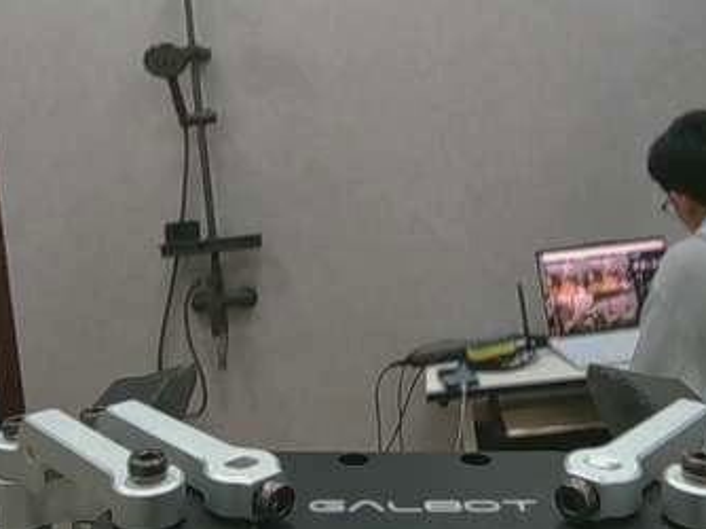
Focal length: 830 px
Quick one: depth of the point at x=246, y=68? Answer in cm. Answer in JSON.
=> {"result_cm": 237.3}
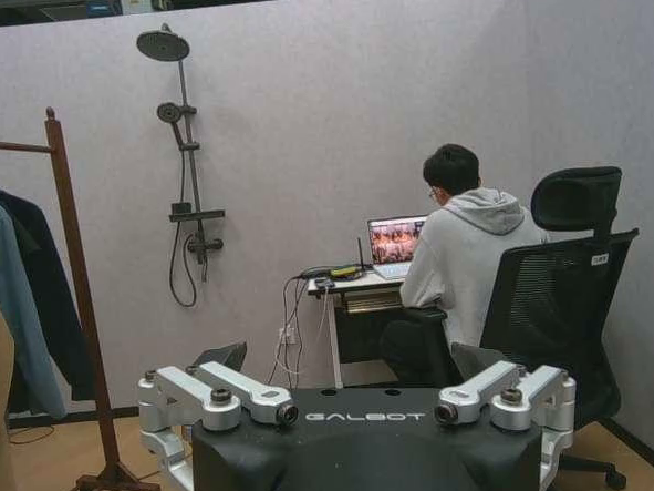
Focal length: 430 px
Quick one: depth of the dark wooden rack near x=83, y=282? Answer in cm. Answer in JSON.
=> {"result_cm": 160.7}
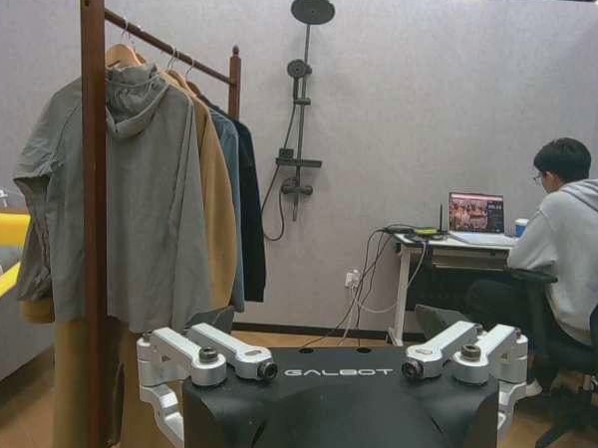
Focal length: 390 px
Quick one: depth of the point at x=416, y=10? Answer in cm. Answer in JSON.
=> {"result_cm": 230.0}
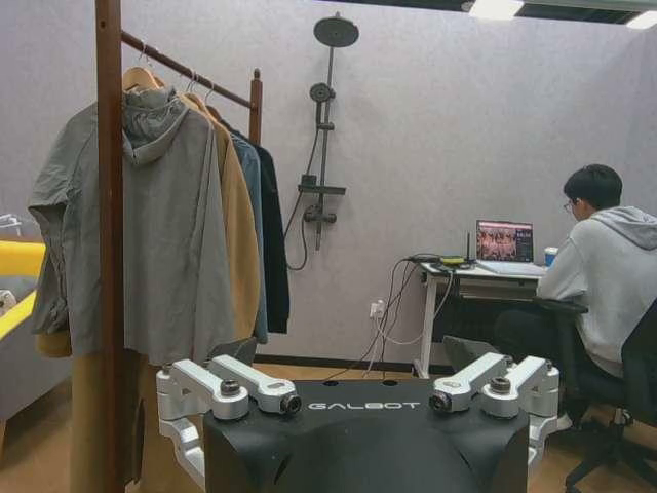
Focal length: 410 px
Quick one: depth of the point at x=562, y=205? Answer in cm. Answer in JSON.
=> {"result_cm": 238.4}
